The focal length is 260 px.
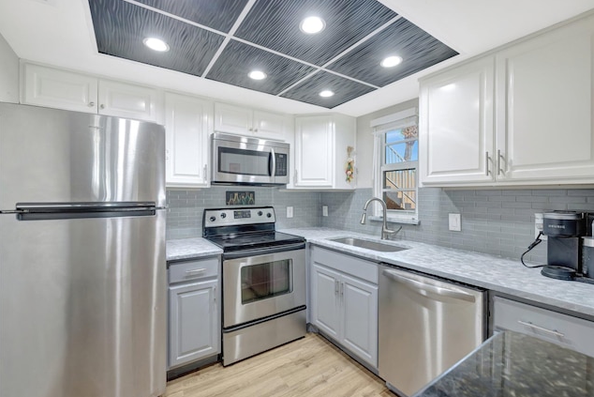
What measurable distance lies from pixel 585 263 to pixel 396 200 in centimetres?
142

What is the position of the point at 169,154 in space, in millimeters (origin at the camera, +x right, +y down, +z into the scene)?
(-1036, -357, 2123)

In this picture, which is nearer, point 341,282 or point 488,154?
point 488,154

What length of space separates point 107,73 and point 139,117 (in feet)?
1.09

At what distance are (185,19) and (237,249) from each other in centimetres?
151

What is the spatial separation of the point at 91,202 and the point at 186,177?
86 cm

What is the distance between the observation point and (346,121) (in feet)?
9.37

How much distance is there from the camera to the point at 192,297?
1898 millimetres

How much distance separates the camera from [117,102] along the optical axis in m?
1.92

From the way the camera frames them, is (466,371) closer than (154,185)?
Yes

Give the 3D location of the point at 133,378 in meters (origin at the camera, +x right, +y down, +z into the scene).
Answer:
(-0.96, 1.06, 1.54)

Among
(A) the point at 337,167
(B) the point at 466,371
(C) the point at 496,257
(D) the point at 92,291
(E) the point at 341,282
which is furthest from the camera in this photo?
(A) the point at 337,167

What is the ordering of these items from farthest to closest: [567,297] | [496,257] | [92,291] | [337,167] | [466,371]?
[337,167]
[496,257]
[92,291]
[567,297]
[466,371]

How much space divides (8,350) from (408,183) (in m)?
2.88

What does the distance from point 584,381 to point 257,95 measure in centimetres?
236

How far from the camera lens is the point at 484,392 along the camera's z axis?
17.3 inches

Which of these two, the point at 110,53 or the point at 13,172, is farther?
the point at 110,53

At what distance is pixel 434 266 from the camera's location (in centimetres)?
153

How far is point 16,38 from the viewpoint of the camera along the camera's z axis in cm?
145

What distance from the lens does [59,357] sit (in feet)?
4.41

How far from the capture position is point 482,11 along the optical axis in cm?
125

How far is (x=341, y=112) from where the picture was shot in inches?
108

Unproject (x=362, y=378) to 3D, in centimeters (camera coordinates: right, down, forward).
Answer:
(47, 131, 190)
